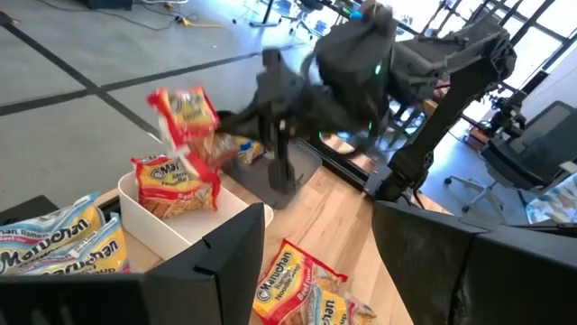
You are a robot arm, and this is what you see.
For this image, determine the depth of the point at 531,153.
109.2 in.
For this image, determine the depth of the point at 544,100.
132.0 in.
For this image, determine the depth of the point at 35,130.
57.1 in.
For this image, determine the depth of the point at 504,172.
107.8 in.
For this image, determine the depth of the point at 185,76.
96.6 in.
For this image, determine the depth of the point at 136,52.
94.5 in.
